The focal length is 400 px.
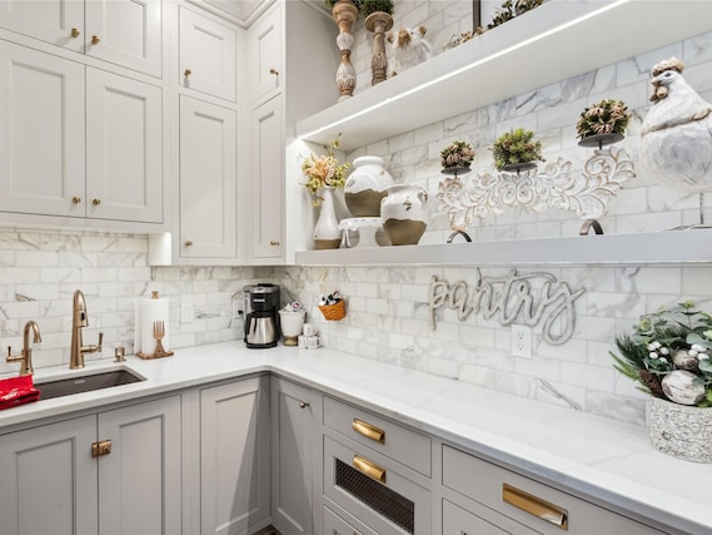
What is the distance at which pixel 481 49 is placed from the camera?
1.33 m

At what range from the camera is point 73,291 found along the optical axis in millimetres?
2107

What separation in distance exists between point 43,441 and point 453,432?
1497 millimetres

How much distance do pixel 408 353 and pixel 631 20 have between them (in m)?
1.51

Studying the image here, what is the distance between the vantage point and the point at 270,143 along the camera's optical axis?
230cm

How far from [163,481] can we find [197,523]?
279mm

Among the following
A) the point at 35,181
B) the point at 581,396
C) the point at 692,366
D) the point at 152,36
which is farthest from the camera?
the point at 152,36

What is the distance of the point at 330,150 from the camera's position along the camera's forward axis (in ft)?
7.66

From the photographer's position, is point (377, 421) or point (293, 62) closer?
point (377, 421)

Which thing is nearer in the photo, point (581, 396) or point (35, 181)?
point (581, 396)

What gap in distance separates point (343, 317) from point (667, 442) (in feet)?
5.17

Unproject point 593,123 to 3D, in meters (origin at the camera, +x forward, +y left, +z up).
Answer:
(1.15, -0.69, 0.42)

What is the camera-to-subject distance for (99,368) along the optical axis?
80.9 inches

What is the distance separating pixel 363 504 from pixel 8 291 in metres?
1.88

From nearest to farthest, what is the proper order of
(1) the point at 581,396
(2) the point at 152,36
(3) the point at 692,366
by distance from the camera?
(3) the point at 692,366, (1) the point at 581,396, (2) the point at 152,36

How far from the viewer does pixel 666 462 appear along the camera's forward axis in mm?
1021

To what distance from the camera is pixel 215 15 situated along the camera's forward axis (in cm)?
232

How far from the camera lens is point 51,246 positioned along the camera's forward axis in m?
2.05

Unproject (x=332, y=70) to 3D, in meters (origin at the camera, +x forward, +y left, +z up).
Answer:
(2.37, 0.14, 1.16)

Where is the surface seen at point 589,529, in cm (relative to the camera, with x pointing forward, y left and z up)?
(94, -56, -62)

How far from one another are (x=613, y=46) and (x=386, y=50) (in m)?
1.18

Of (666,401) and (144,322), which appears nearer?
(666,401)

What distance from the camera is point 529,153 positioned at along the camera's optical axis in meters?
1.30
